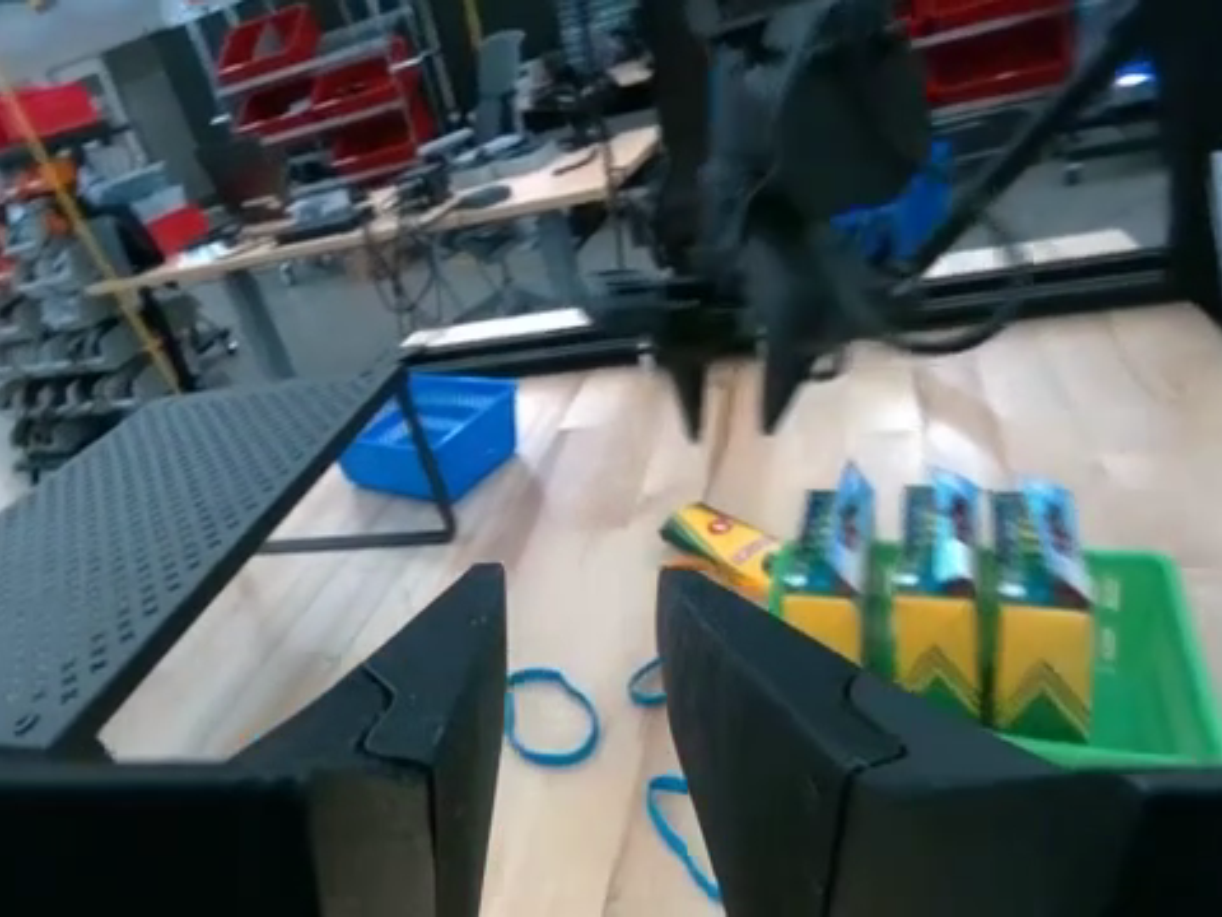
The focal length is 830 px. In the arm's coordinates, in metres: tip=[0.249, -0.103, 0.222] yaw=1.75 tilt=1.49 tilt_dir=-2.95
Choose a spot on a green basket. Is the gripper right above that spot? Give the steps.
Green basket: at (1157, 711)
Spot straight below the gripper: below the picture
Offset right in the picture ~ 0.181 m
Offset up in the picture ~ 0.134 m
Picture right, in the arm's axes = (cos(yaw), sin(yaw)) = (cos(1.75), sin(1.75)) = (-0.178, 0.984)
Picture up, in the arm's axes = (-sin(yaw), cos(yaw)) = (-0.984, -0.178)
Move = offset right * picture right + offset up * picture up = 0.181 * (-0.178, 0.984) + 0.134 * (-0.984, -0.178) = (-0.164, 0.154) m
Target = tip + move = (0.249, -0.103) + (-0.164, 0.154) = (0.085, 0.051) m
Length of the move = sqrt((-0.164)**2 + 0.154**2) = 0.225 m
Lined up (within 0.02 m)? 0.225 >= 0.02, so no
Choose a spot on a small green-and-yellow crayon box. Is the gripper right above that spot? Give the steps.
Small green-and-yellow crayon box: at (1045, 584)
Spot straight below the gripper: below the picture
Offset right in the picture ~ 0.144 m
Offset up in the picture ~ 0.141 m
Picture right, in the arm's axes = (cos(yaw), sin(yaw)) = (cos(1.75), sin(1.75)) = (-0.178, 0.984)
Picture up, in the arm's axes = (-sin(yaw), cos(yaw)) = (-0.984, -0.178)
Move = offset right * picture right + offset up * picture up = 0.144 * (-0.178, 0.984) + 0.141 * (-0.984, -0.178) = (-0.164, 0.117) m
Target = tip + move = (0.249, -0.103) + (-0.164, 0.117) = (0.085, 0.014) m
Length of the move = sqrt((-0.164)**2 + 0.117**2) = 0.201 m
Lined up (within 0.02 m)? 0.201 >= 0.02, so no
